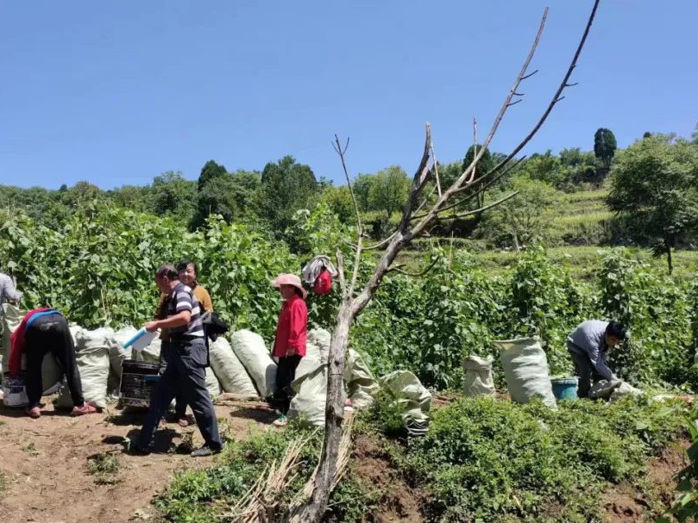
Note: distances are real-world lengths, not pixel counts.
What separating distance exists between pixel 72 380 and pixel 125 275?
189cm

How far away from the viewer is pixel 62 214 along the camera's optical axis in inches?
350

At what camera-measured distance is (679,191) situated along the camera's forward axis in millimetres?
37337

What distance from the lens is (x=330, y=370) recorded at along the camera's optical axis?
3968 millimetres

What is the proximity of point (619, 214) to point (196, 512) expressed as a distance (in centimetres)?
4235

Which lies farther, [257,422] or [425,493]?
[257,422]

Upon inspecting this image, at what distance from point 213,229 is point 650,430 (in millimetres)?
5181

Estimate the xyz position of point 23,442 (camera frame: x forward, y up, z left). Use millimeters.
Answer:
(5441, -1463, 2625)

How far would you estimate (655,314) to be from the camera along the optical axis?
10.1 metres

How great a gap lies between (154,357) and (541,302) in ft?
16.6

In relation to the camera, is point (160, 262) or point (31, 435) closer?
point (31, 435)

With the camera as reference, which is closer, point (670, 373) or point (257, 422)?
point (257, 422)

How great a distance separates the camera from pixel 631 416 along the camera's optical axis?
6.39 m

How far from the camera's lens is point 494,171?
360cm

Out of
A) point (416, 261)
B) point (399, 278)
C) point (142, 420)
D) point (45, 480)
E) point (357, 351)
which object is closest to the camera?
point (45, 480)

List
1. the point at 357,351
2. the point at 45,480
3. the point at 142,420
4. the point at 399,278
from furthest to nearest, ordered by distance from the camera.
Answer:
the point at 399,278 → the point at 357,351 → the point at 142,420 → the point at 45,480

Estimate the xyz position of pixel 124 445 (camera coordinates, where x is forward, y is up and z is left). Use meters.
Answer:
(5.34, -1.45, 1.76)

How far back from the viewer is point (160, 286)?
552 centimetres

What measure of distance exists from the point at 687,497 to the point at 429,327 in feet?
16.3

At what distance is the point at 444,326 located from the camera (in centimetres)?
842

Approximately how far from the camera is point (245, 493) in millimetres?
4539

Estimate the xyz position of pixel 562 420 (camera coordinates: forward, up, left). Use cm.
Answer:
(615, -140, -188)

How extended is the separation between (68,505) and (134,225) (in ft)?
14.8
